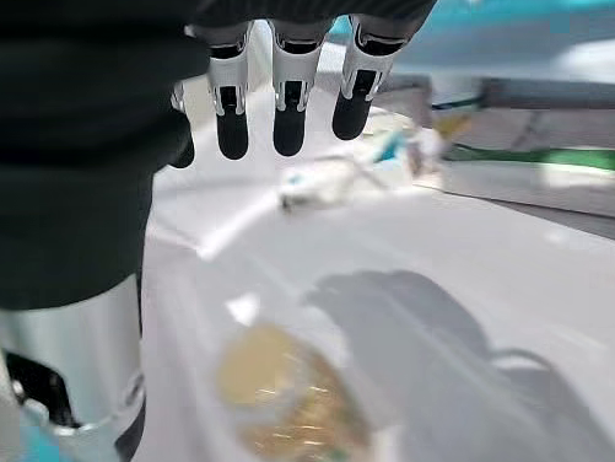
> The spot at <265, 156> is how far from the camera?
40.9 cm
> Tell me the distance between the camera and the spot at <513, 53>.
22.5 cm
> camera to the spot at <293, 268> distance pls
32.7 cm
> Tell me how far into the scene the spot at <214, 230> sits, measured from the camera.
40.6 cm
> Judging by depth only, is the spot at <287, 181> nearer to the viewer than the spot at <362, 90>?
no
